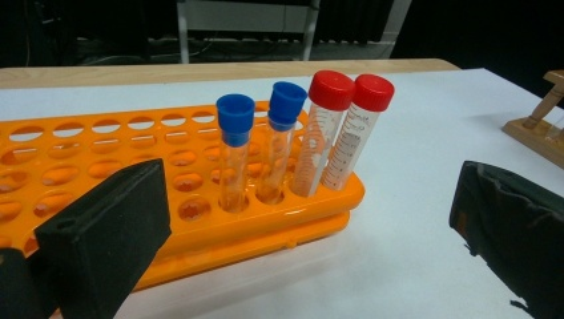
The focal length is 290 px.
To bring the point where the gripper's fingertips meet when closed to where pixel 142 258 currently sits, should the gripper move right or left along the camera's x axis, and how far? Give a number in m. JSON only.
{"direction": "left", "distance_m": 0.045}

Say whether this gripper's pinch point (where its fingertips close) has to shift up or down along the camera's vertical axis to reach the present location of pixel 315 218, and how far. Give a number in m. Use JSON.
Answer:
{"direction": "down", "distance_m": 0.030}

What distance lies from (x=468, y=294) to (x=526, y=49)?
1.114 meters

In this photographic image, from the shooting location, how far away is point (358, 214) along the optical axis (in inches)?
9.39

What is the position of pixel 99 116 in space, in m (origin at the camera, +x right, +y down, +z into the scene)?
(-0.133, -0.032, 0.208)

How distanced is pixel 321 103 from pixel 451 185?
21.9 cm

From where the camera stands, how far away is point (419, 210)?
0.826 ft

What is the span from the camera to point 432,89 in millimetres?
460

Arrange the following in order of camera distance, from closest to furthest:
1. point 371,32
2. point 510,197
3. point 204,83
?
point 510,197, point 204,83, point 371,32

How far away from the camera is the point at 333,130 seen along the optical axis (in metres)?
0.147

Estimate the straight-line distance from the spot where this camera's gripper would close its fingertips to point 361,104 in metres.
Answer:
0.058

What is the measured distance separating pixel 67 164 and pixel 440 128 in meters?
0.388

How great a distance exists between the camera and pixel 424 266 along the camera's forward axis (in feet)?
0.689

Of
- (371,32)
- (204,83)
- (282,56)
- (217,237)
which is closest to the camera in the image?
(217,237)

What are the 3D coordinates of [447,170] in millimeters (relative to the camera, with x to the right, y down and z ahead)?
(174, 11, 302)

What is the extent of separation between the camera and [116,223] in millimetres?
63

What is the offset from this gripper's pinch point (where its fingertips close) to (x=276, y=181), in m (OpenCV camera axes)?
(-0.013, 0.005, 0.052)

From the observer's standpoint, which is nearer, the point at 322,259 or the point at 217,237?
the point at 217,237

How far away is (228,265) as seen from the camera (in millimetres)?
188

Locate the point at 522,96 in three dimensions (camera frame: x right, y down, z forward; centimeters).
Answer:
(41.3, -11.0, 49.3)

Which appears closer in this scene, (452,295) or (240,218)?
(240,218)

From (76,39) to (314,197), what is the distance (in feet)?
6.620

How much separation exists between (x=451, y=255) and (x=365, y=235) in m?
0.068

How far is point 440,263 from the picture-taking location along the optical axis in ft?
0.700

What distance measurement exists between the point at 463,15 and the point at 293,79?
3.631ft

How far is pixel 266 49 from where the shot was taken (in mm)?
2089
